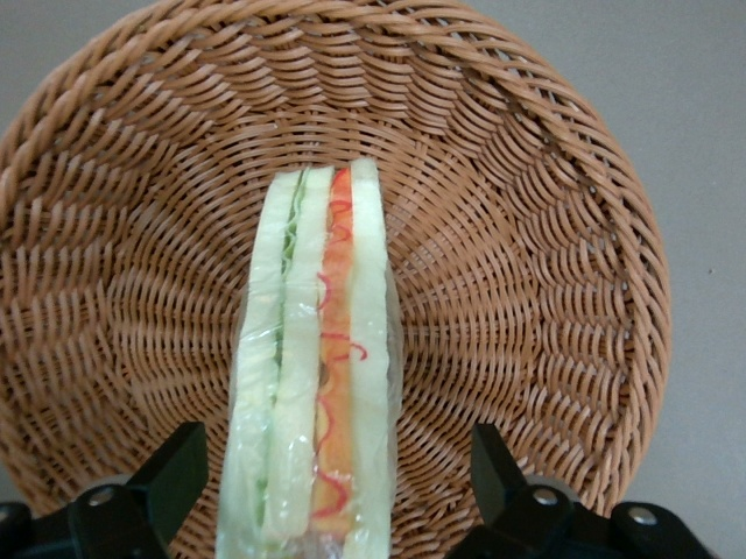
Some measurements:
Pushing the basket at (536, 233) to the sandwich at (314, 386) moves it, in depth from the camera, closer
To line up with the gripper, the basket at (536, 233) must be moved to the left in this image.
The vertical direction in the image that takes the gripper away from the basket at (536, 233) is down.
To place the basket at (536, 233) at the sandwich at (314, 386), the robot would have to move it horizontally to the left in the image.
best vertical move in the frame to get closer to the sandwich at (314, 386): up
